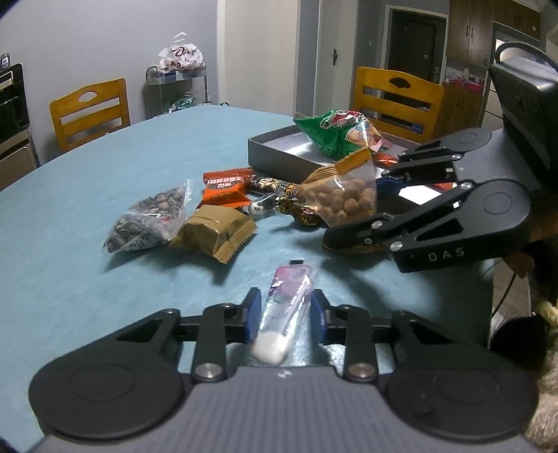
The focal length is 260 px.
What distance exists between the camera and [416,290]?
18.8 centimetres

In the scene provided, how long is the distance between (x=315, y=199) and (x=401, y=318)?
0.474 ft

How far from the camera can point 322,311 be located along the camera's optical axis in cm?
10.6

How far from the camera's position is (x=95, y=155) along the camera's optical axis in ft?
1.25

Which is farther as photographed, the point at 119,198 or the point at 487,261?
the point at 119,198

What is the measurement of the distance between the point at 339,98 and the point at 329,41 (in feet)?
2.59

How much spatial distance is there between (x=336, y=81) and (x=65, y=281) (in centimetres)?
346.7

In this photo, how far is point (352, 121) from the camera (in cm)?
31.4

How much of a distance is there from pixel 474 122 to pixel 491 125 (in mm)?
249

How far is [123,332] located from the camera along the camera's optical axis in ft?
0.24

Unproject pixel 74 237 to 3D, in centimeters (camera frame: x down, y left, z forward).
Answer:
(0.5, 22.0, 20.8)

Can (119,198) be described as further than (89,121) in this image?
No

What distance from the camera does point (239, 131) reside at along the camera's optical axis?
44.9cm

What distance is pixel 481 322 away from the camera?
0.16 metres

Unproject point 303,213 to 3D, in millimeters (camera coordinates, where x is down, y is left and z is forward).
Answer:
(-18, -20, 237)

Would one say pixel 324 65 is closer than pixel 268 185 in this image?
No

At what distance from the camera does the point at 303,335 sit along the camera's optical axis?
0.15m
